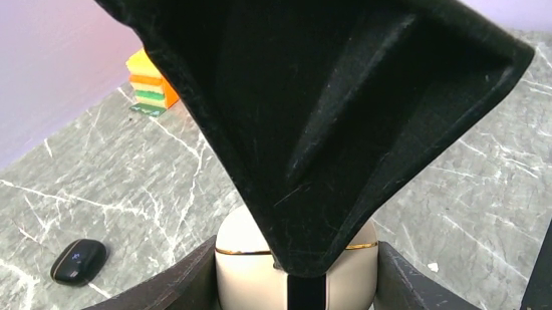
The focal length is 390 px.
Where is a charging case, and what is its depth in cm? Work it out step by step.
Position in the image: (264, 300)
Edges: (216, 266), (375, 285)
Apparent size = sqrt((375 - 216)**2 + (285 - 266)**2) = 160 px
Real size ~ 5.1 cm
Depth = focal length * real size / apparent size = 390 * 5.1 / 160 = 12.4 cm
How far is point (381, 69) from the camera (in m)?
0.07
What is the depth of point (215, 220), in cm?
43.1
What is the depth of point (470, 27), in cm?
6.6
